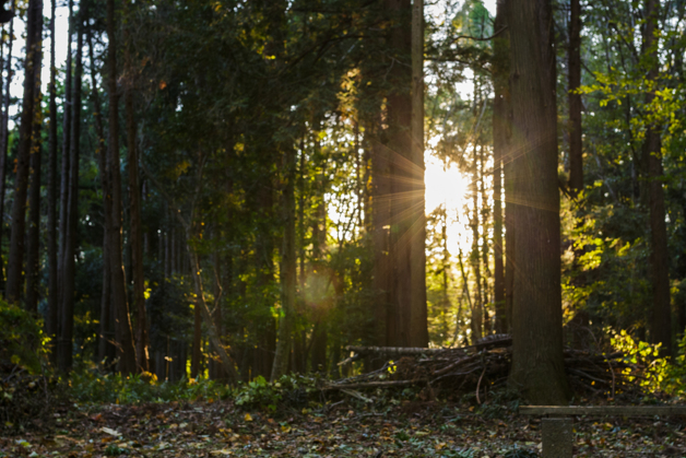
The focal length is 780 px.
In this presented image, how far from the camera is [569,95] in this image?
20322 millimetres

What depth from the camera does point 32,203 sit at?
949 inches

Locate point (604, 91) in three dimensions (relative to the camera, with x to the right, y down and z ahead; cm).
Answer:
(453, -238, 1341)

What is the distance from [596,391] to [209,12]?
9108mm

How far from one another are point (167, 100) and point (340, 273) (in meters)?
6.26

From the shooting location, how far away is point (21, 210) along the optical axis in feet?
68.0

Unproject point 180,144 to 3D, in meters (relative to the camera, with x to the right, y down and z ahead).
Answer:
(-2.92, -1.52, 14.32)

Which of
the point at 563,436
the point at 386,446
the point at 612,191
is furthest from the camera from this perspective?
the point at 612,191

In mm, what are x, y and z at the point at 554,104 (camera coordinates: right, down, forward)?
(2694, -1586, 9896)

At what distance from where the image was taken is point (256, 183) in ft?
51.4

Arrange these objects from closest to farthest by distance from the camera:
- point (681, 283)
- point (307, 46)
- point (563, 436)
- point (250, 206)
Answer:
point (563, 436) < point (307, 46) < point (250, 206) < point (681, 283)

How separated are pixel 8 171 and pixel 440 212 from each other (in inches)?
770

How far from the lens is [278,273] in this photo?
19886 millimetres

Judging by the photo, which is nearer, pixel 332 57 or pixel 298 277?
pixel 332 57

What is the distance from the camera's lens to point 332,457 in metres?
6.84

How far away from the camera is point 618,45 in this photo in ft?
74.0

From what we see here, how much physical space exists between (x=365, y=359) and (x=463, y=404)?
2.65 m

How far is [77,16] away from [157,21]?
14.2 meters

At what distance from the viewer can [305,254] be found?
999 inches

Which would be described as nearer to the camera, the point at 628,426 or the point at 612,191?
the point at 628,426

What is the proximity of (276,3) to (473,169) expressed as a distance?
1365cm

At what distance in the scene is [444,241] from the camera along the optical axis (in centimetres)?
3237

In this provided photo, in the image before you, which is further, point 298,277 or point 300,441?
point 298,277
